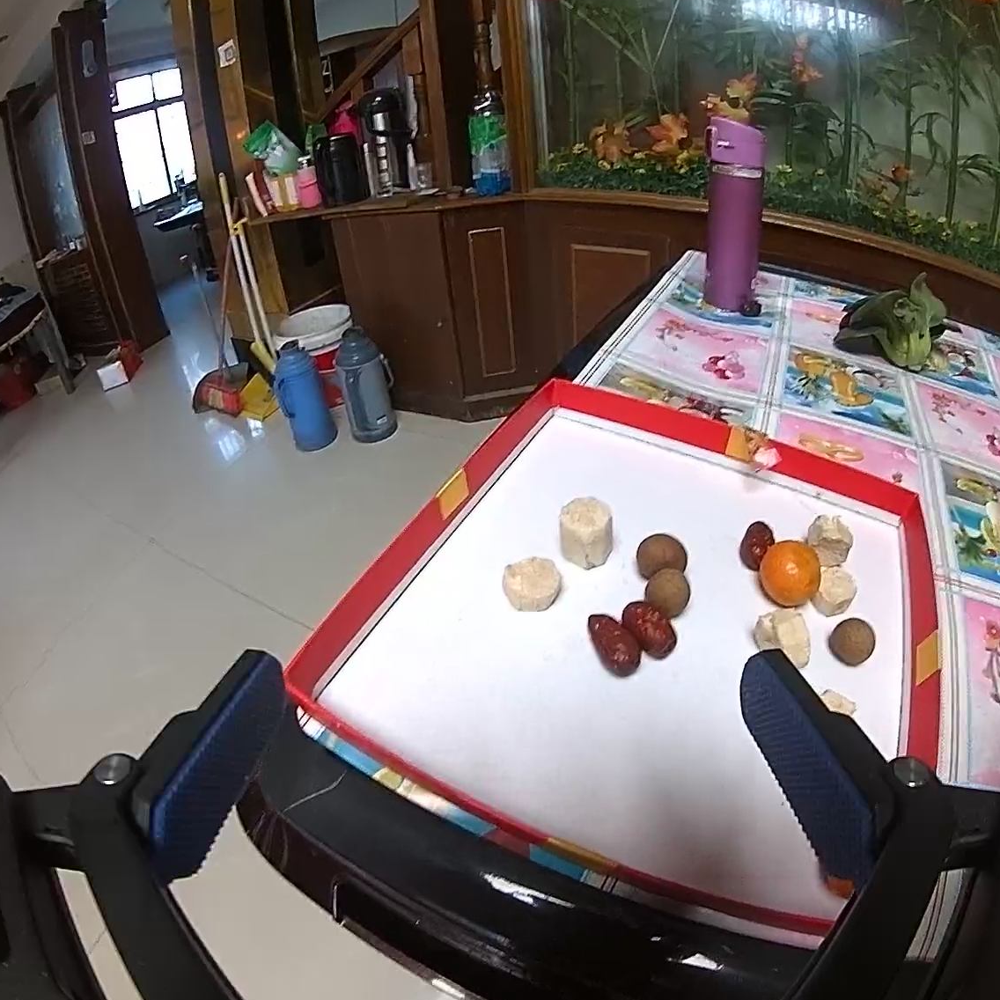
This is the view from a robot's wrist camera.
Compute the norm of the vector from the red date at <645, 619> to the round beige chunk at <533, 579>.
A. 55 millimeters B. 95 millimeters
A. 55 millimeters
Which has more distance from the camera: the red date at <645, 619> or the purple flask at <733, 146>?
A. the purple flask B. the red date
A. the purple flask
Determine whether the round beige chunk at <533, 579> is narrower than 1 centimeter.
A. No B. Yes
A. No
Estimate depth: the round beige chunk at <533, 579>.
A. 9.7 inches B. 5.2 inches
A. 9.7 inches
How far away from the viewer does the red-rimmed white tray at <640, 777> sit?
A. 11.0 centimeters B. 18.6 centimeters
B. 18.6 centimeters
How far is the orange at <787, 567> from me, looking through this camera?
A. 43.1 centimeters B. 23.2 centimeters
B. 23.2 centimeters
